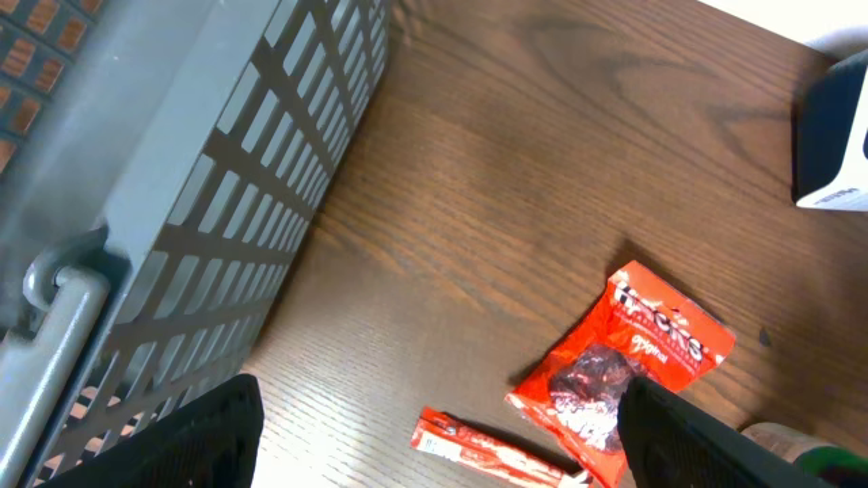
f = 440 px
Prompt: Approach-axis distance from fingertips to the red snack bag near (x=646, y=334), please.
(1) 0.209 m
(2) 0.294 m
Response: (1) 0.209 m

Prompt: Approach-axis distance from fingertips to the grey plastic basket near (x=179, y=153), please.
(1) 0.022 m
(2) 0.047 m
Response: (2) 0.047 m

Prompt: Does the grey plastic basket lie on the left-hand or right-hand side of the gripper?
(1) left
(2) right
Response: (1) left

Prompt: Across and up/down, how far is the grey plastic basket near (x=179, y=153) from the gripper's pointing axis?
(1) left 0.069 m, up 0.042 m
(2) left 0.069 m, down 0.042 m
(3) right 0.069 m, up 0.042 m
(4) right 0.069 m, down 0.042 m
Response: (1) left 0.069 m, up 0.042 m

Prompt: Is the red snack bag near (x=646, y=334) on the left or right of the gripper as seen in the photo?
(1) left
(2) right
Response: (2) right

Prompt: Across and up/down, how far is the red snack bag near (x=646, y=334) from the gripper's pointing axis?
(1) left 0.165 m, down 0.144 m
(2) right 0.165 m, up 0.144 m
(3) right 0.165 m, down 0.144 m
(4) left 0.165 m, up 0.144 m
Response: (3) right 0.165 m, down 0.144 m

